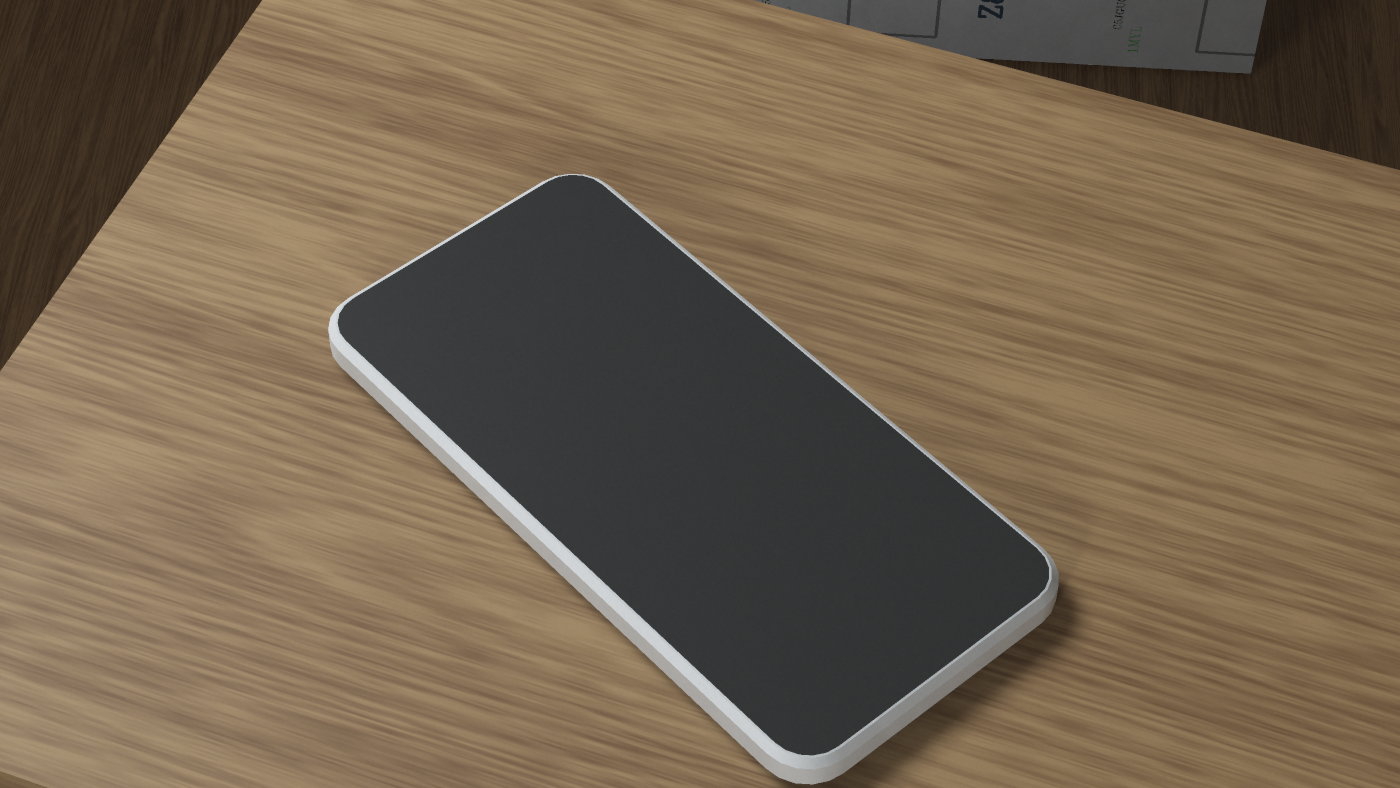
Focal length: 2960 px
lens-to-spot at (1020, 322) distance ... 62.2 centimeters
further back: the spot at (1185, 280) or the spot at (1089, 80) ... The spot at (1089, 80)
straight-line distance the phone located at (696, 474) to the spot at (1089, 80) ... 230.5 centimeters
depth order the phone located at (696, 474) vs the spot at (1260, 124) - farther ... The spot at (1260, 124)
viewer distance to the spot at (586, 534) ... 57.3 centimeters
